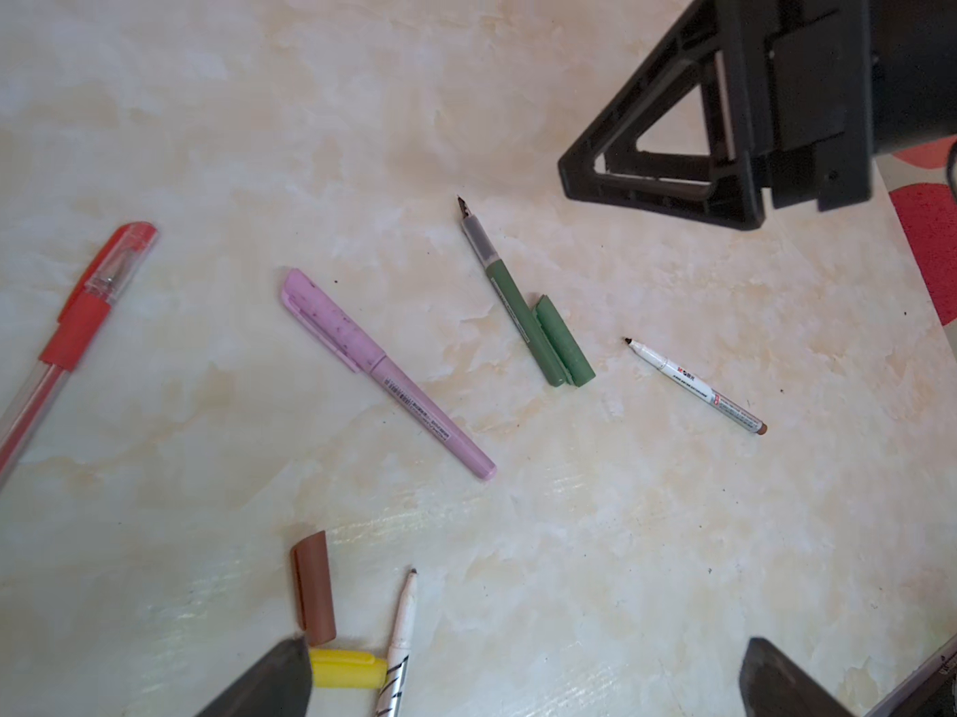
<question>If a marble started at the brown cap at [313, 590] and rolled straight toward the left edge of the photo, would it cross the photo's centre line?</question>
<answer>no</answer>
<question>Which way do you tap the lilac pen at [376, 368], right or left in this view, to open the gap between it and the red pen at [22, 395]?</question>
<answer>right</answer>
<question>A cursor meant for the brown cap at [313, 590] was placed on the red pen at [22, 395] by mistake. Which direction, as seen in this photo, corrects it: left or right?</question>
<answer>right</answer>
